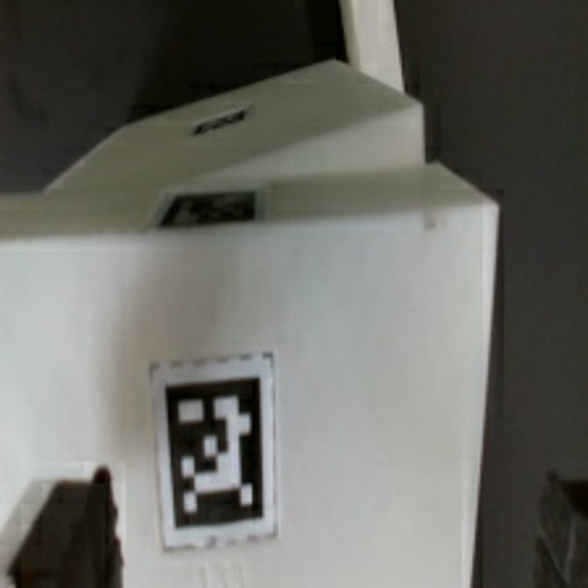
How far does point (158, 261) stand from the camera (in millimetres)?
78

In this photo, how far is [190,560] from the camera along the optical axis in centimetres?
9.0

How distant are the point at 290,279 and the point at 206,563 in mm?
40

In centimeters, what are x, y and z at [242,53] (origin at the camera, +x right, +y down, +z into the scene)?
(-3.0, -7.2, 22.4)

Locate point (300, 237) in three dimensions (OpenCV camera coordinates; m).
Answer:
(0.000, -0.006, 0.079)

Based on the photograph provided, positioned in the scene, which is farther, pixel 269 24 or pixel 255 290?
pixel 269 24

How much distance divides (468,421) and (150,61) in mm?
194

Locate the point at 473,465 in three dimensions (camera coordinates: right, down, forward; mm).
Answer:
(38, 22, 91)

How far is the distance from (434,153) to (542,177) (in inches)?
2.67

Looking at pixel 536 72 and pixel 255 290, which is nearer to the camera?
pixel 255 290

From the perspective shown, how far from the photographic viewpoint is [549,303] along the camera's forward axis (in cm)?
26.4

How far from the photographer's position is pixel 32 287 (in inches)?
3.05

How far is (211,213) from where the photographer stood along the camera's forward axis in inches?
3.38

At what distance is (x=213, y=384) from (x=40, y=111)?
0.197 m

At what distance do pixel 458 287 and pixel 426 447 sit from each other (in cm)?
2.1

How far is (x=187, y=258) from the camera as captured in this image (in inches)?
3.09

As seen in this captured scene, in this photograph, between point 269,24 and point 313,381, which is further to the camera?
point 269,24

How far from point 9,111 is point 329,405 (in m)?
0.222

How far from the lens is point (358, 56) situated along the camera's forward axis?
0.685ft

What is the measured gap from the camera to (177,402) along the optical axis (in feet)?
0.274

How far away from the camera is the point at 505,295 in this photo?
0.260 metres
